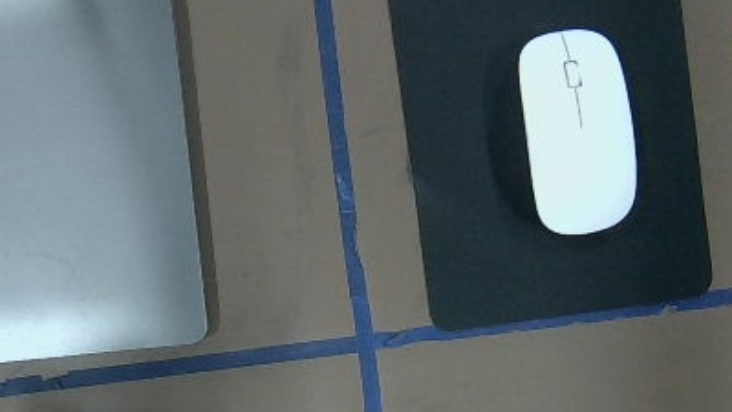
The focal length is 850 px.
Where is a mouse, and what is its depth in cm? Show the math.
Position in the image: (575, 99)
Edges: (566, 29), (591, 233)
Apparent size = √((591 − 566)² + (233 − 29)²) = 206 px
True size ≈ 11.3 cm
Depth = focal length × true size / apparent size = 850 × 11.3 / 206 = 46.6 cm
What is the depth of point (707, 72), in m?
0.488
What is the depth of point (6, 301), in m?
0.493
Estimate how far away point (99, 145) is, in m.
0.487
